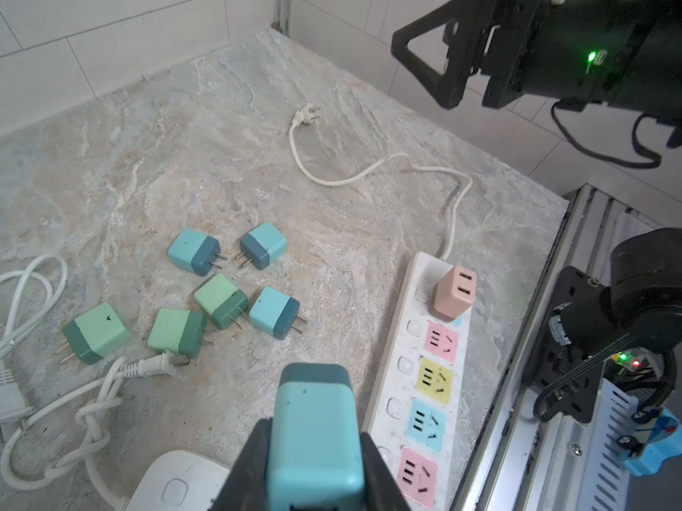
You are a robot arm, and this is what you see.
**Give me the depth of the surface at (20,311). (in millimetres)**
262 mm

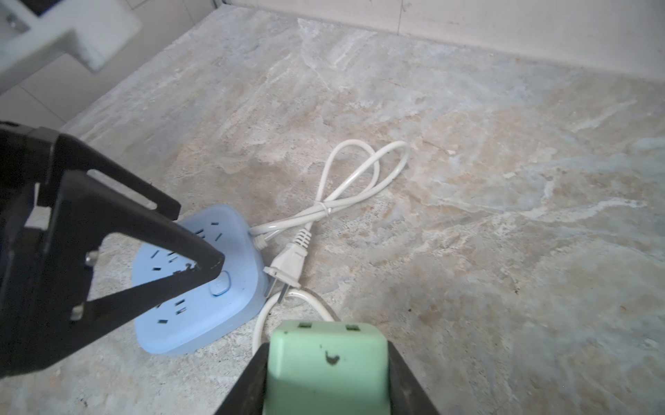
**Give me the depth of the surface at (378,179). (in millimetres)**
237 mm

